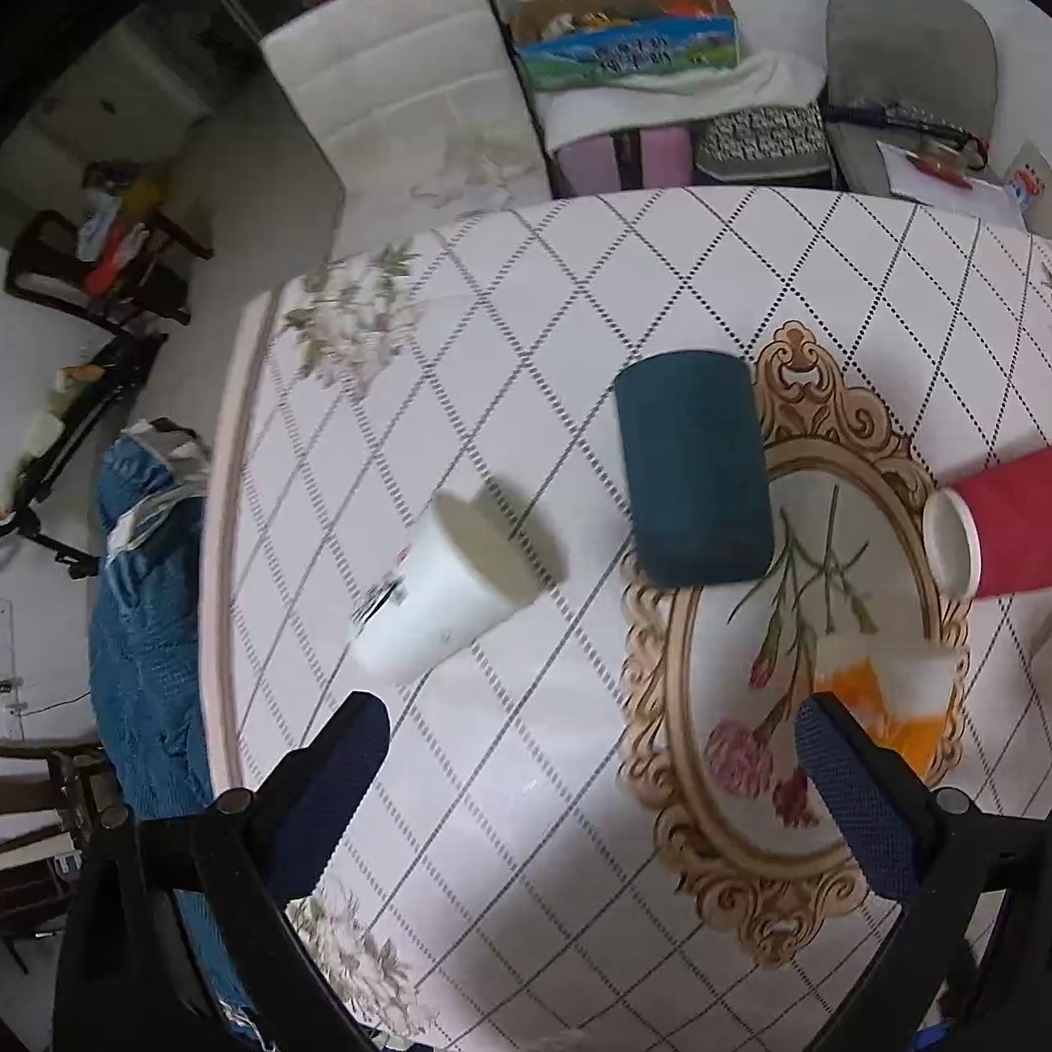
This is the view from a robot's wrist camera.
### Suppose the white cup @ column 441, row 599 stays put and the dark teal cup @ column 690, row 478 is blown toward it. Would the dark teal cup @ column 690, row 478 drift to the right in the photo?
no

### Which direction, left or right as seen in the image, should the white cup @ column 441, row 599 be nudged to get it closer to the dark teal cup @ column 690, row 478?
right

